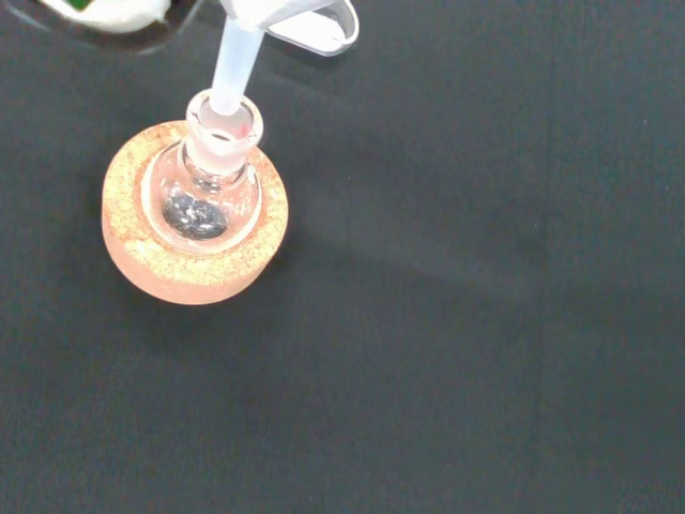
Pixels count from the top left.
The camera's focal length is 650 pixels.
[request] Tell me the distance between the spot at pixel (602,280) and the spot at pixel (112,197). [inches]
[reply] Somewhere around 10.9 in.
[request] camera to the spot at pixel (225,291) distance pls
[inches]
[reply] Looks like 11.5 in.
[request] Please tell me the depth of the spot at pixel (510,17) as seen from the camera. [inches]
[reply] About 17.1 in from the camera.
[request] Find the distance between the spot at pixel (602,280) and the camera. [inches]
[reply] The camera is 15.4 in from the spot at pixel (602,280).
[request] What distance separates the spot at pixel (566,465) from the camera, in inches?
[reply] 13.4 in.
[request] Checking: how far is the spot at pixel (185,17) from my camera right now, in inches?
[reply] Around 13.5 in.
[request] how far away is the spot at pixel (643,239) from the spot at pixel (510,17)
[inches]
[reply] I'd say 6.6 in.
